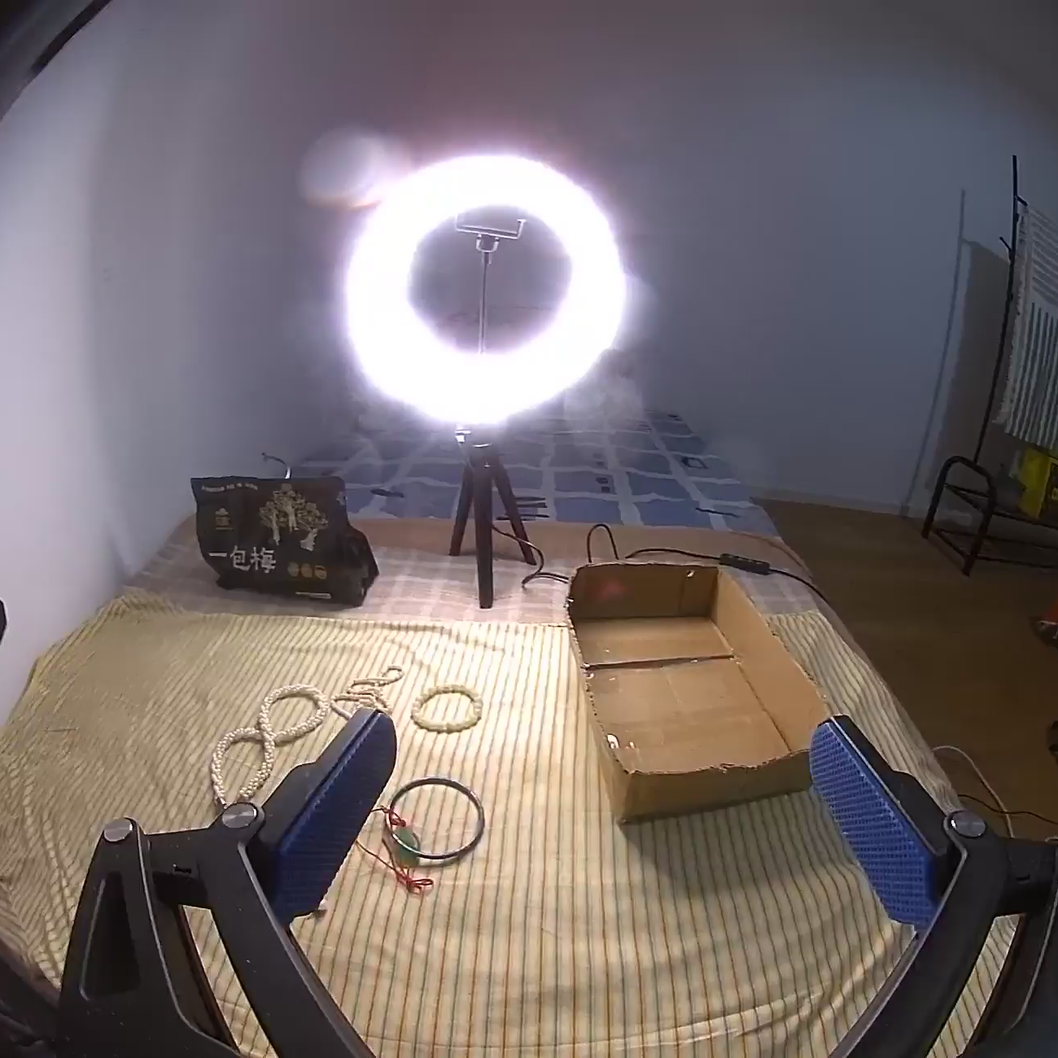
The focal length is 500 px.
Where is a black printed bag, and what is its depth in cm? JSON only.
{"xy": [267, 534], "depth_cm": 48.5}
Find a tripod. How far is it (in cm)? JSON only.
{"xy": [483, 468], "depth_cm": 53.6}
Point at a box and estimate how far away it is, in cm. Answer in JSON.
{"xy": [706, 714], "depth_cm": 41.6}
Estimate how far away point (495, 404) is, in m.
0.50
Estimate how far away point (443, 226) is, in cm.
39.9
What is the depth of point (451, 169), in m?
0.34
